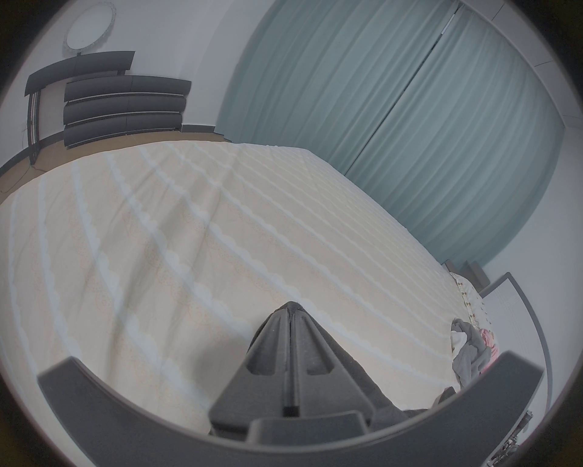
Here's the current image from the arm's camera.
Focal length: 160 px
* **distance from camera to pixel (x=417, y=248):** 760 millimeters
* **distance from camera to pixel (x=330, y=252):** 308 millimeters
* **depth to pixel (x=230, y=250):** 203 millimeters
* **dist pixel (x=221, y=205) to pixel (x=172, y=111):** 1819 millimeters
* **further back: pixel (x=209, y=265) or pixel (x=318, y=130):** pixel (x=318, y=130)
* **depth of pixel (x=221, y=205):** 252 millimeters
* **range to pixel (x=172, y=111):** 1100 millimeters
